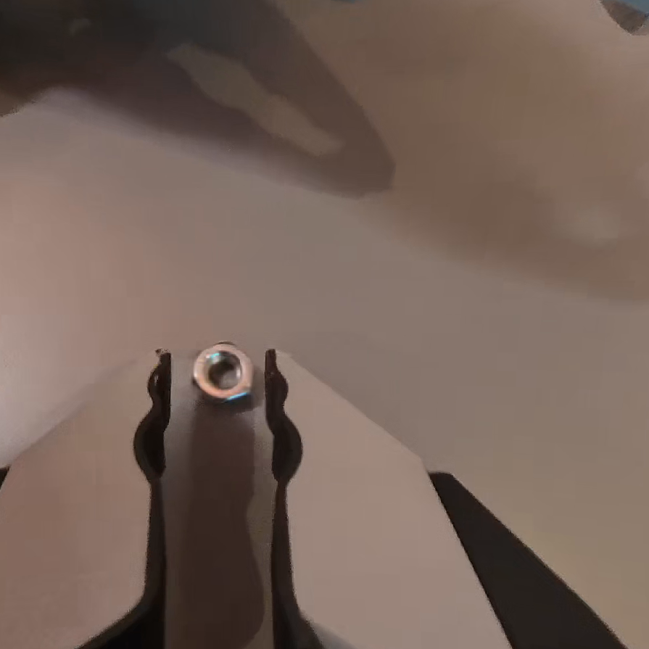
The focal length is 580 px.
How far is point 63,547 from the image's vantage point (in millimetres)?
71

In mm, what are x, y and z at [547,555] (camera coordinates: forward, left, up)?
(169, -60, -66)

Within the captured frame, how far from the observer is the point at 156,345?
0.170 m

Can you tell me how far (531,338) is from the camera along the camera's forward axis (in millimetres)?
194

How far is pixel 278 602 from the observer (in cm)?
7.2

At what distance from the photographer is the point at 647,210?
0.718 ft

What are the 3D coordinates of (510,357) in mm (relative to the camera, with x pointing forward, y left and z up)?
(190, -54, -12)

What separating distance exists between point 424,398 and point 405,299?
3.2 centimetres

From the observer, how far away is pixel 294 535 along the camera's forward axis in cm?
8.0

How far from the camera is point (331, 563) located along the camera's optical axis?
0.076 metres

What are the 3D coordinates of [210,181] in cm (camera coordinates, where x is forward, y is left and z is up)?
(19.4, 3.8, 4.5)

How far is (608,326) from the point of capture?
20.0 cm

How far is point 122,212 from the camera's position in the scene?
0.184 metres
